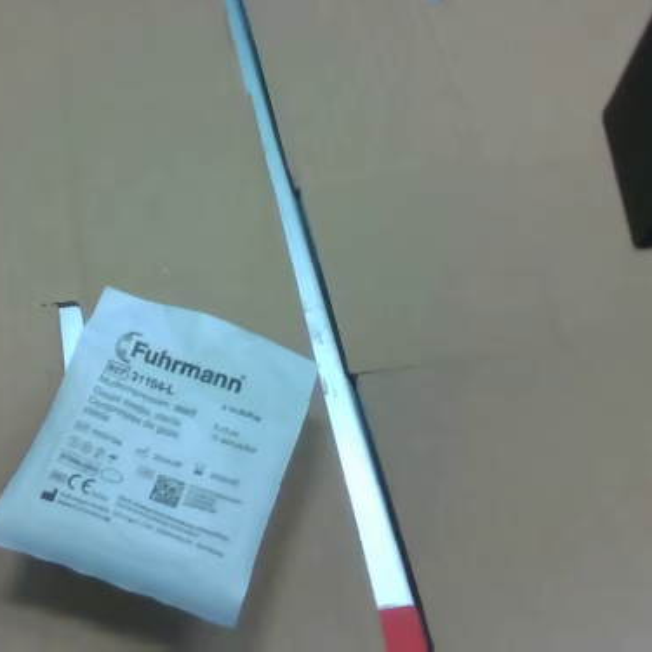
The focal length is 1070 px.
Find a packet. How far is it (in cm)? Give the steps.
Pixel: (155, 451)
Endpoints: (109, 582), (204, 313)
Size in the image = √((204 − 109)² + (582 − 313)²) = 285 px
Physical size ≈ 8.4 cm
Depth = focal length × physical size / size in the image = 1070 × 8.4 / 285 = 31.5 cm
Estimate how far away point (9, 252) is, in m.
0.39
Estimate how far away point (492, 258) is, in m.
0.38
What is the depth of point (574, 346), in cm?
36.1
